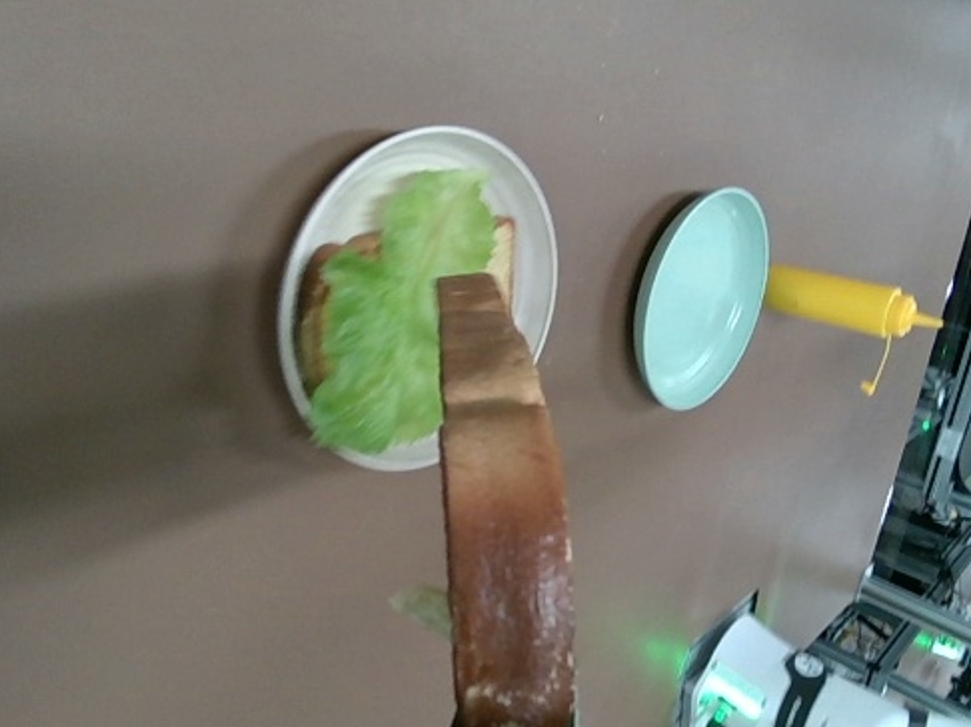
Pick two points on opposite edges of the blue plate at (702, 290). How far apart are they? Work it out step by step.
Physical span ~ 20.4 cm
Edges: (664, 404), (736, 188)
Span in the image = sqrt((736 - 664)**2 + (404 - 188)**2) = 228 px
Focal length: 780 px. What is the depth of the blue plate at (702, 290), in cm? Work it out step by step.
Distance = focal length * physical span / span in the image = 780 * 20.4 / 228 = 69.8 cm
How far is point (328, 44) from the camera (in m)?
0.383
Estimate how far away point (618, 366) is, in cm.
67.5
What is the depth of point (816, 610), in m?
1.466
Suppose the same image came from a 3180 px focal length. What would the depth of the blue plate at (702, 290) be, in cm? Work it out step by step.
Distance = focal length * physical span / span in the image = 3180 * 20.4 / 228 = 284.5 cm
